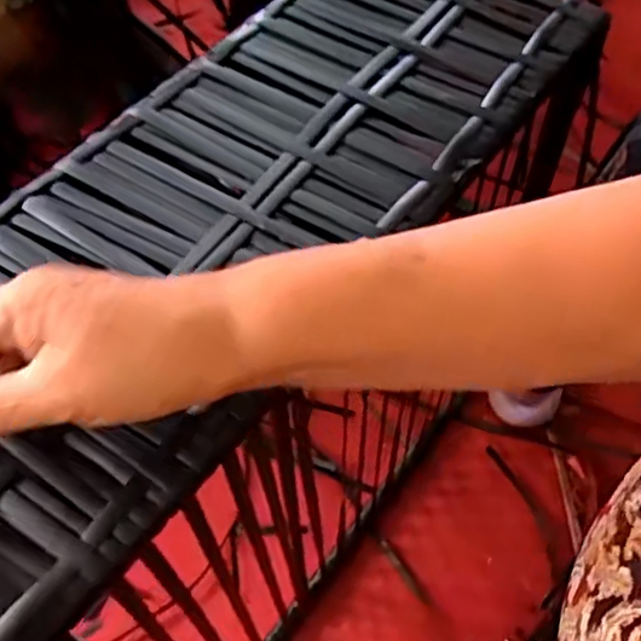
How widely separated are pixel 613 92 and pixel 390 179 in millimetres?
873

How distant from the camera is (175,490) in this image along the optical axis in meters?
0.320

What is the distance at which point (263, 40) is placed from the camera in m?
0.476

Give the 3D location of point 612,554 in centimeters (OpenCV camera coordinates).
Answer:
(13.4, 10.7, 33.3)

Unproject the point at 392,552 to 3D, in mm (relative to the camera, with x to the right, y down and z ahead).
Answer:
(76, 244, 778)

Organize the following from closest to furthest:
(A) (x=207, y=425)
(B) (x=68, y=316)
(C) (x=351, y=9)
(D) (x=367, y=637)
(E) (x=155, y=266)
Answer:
(B) (x=68, y=316) < (A) (x=207, y=425) < (E) (x=155, y=266) < (C) (x=351, y=9) < (D) (x=367, y=637)

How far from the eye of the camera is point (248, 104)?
1.467 feet

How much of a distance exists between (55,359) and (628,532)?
0.253 metres

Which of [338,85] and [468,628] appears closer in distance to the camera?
[338,85]

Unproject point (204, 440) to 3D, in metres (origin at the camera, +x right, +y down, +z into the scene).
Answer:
(-0.051, 0.053, 0.331)

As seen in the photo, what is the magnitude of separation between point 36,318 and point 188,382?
0.059 metres

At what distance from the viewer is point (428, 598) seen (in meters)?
0.761

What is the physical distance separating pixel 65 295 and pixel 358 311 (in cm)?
10.7

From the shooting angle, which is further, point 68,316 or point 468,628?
point 468,628

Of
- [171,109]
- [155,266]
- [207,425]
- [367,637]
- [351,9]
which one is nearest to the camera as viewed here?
[207,425]

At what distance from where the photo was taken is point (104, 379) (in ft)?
0.879

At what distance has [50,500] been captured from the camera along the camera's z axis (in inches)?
12.44

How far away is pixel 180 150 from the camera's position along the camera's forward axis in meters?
0.426

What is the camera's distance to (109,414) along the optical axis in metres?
0.273

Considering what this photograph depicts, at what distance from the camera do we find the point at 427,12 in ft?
1.610

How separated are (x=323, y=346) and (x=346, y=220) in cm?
12.6
